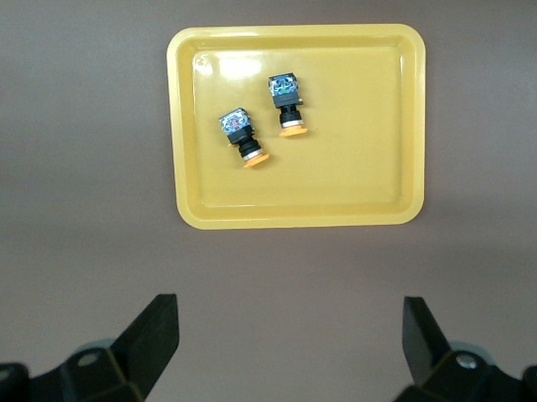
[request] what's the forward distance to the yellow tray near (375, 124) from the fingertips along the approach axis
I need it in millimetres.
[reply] 379
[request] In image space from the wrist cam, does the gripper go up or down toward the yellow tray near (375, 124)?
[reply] up
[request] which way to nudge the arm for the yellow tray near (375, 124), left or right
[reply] right
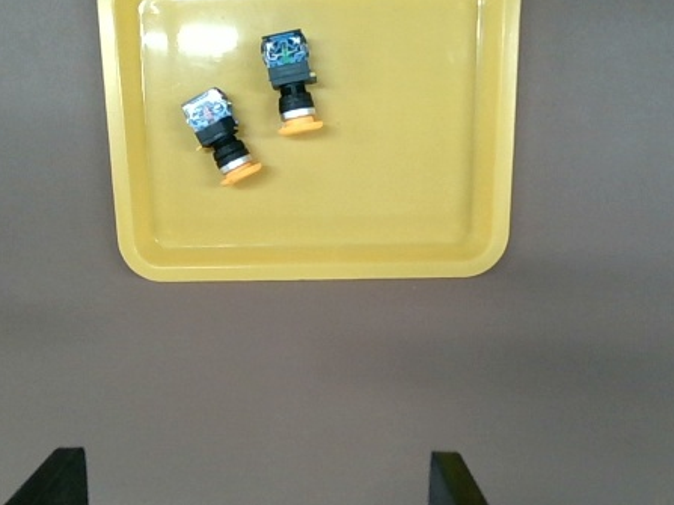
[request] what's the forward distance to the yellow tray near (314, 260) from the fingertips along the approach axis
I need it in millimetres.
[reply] 354
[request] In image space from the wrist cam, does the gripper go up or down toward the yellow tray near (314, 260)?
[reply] up
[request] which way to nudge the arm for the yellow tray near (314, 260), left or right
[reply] right
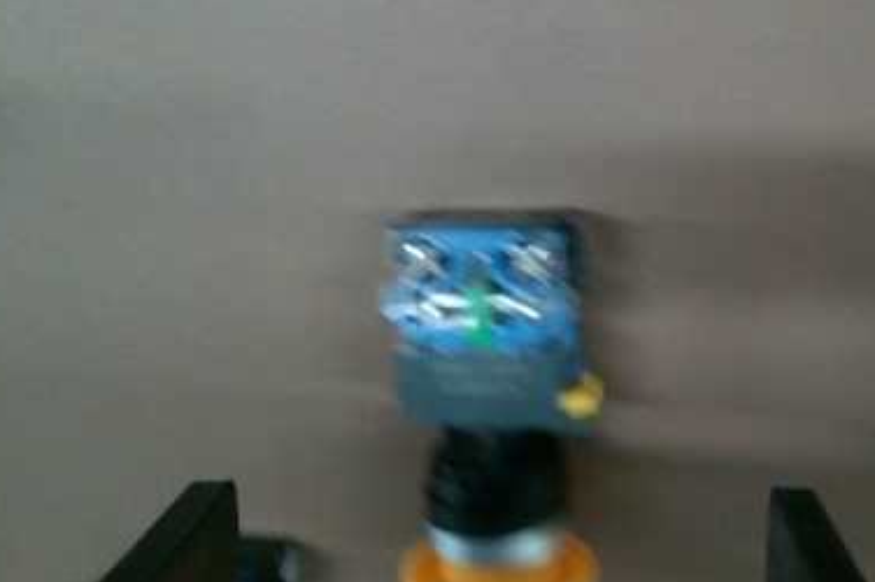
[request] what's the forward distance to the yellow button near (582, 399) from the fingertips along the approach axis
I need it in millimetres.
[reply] 11
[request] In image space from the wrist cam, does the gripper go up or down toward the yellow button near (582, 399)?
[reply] up
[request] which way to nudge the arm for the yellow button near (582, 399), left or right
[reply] right
